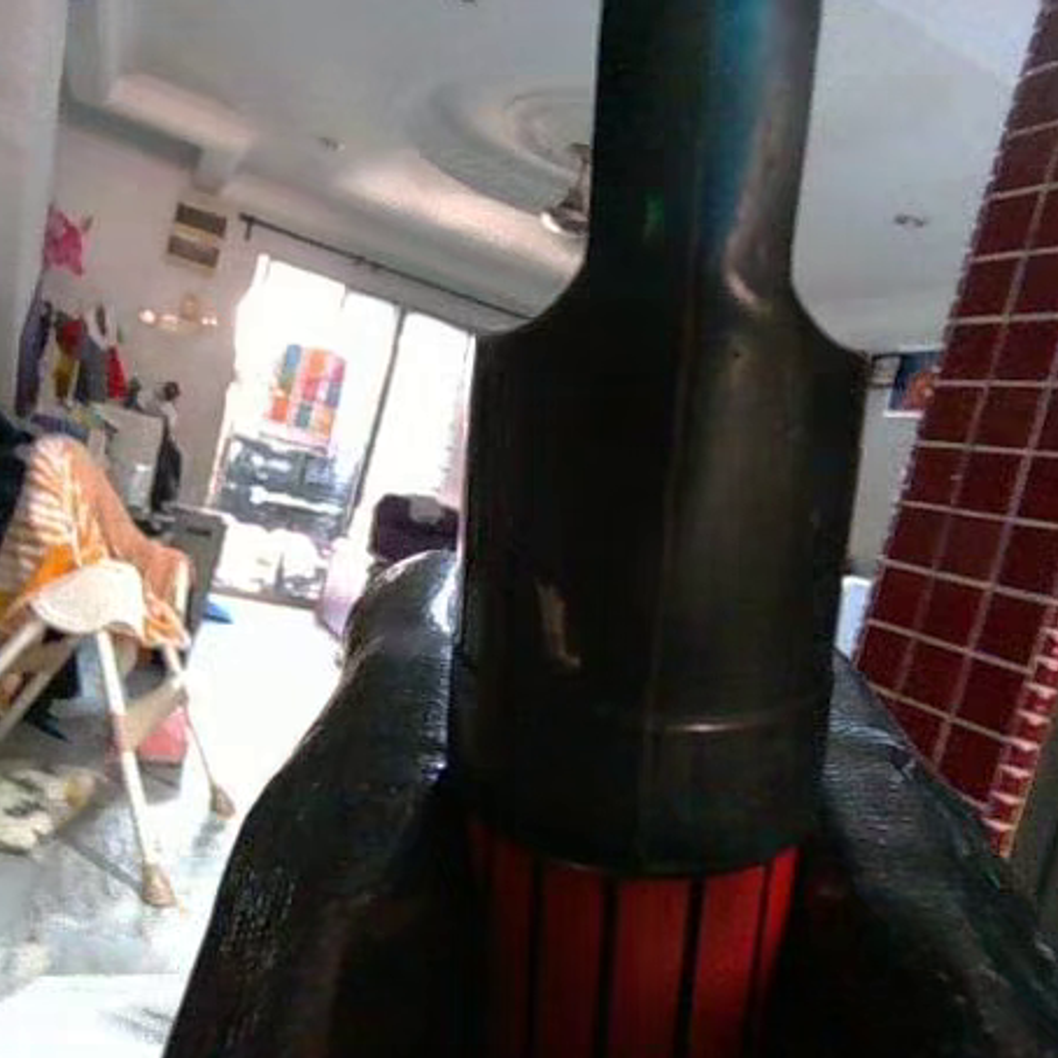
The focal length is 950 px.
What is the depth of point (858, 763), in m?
0.063
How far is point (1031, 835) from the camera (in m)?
0.660
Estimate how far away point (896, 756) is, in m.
0.064
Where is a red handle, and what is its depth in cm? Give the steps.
Position in the image: (635, 977)
Edges: (486, 970), (765, 992)
Size in the image = √((765 - 486)² + (992 - 970)²) = 280 px
Physical size ≈ 1.8 cm
Distance from the camera = focal length × physical size / size in the image = 950 × 1.8 / 280 = 6.1 cm
